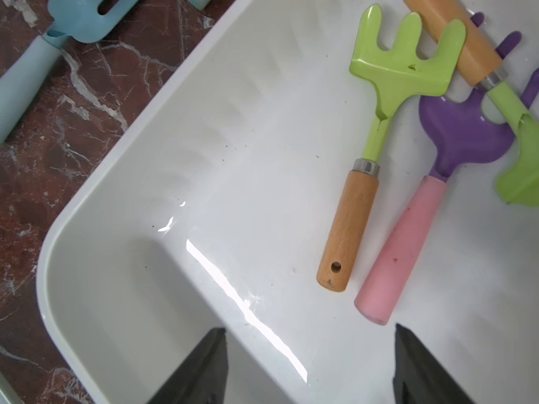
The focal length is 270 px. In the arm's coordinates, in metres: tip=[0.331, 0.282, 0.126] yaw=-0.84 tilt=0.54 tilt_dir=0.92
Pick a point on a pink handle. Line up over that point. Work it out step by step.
Pink handle: at (408, 235)
Going straight down, the gripper lands at: (323, 275)
Error right in the picture ≈ 0.057 m
Error up in the picture ≈ 0.027 m
Picture right, in the arm's axes = (cos(yaw), sin(yaw)) = (cos(-0.84), sin(-0.84)) = (0.667, -0.745)
Picture up, in the arm's axes = (-sin(yaw), cos(yaw)) = (0.745, 0.667)
Move = error right × picture right + error up × picture up = 0.057 × (0.667, -0.745) + 0.027 × (0.745, 0.667) = (0.058, -0.024) m
Target = tip + move = (0.331, 0.282) + (0.058, -0.024) = (0.389, 0.258) m
Distance to move = √(0.058² + (-0.024)²) = 0.063 m
Already lined up (within 0.02 m)? 0.063 ≥ 0.02, so no
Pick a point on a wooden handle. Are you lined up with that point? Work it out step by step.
Wooden handle: at (348, 225)
Going straight down, the gripper lands at: (323, 275)
Error right in the picture ≈ 0.018 m
Error up in the picture ≈ 0.032 m
Picture right, in the arm's axes = (cos(yaw), sin(yaw)) = (cos(-0.84), sin(-0.84)) = (0.667, -0.745)
Picture up, in the arm's axes = (-sin(yaw), cos(yaw)) = (0.745, 0.667)
Move = error right × picture right + error up × picture up = 0.018 × (0.667, -0.745) + 0.032 × (0.745, 0.667) = (0.036, 0.008) m
Target = tip + move = (0.331, 0.282) + (0.036, 0.008) = (0.367, 0.290) m
Distance to move = √(0.036² + 0.008²) = 0.037 m
Lined up (within 0.02 m)? 0.037 ≥ 0.02, so no
